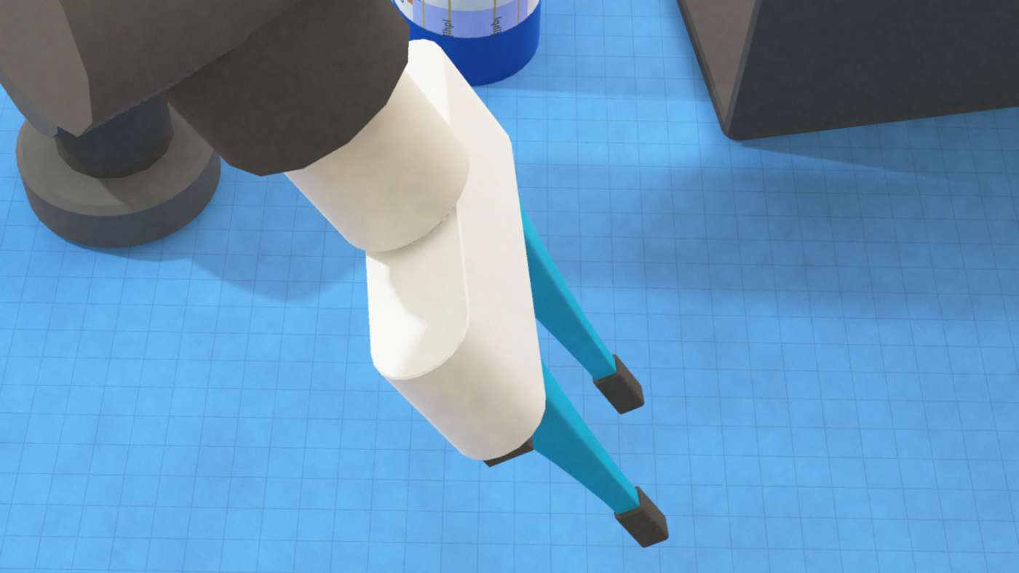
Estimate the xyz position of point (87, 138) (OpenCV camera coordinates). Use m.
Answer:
(-0.219, -0.077, 0.894)

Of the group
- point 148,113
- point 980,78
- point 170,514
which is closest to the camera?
point 170,514

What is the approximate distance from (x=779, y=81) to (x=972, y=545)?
0.275 meters

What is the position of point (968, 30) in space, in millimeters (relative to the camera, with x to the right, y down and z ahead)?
(250, -139, 938)

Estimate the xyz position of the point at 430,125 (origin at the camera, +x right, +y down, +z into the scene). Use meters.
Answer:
(-0.022, -0.045, 0.481)

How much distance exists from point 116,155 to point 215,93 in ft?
1.615

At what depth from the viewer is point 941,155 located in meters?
0.990

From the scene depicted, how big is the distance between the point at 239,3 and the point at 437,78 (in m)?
0.135

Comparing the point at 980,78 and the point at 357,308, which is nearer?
the point at 357,308

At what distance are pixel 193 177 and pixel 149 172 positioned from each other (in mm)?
24

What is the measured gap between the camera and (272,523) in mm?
834

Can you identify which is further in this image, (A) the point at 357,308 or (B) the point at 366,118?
(A) the point at 357,308

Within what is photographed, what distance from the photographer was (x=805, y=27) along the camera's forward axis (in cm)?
91.0

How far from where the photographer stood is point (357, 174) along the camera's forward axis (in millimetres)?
469

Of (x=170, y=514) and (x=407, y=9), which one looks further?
(x=407, y=9)

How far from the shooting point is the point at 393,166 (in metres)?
0.472

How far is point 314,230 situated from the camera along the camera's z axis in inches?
37.22

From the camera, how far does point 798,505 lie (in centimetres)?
84.6

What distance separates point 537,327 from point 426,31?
196 millimetres

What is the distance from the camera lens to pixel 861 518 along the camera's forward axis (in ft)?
2.764

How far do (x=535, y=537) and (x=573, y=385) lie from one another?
9.1 centimetres

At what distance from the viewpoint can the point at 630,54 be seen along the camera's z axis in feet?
3.391

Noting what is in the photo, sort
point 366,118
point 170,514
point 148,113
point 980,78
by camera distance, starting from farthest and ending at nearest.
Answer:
point 980,78 > point 148,113 > point 170,514 > point 366,118
